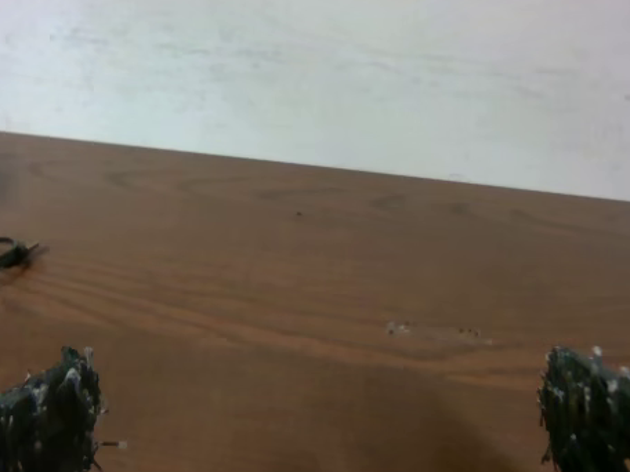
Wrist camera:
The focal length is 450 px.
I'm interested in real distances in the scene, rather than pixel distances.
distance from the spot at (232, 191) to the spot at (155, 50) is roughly 210 mm
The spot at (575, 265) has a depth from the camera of 447 mm.
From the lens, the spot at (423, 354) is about 333 mm away.
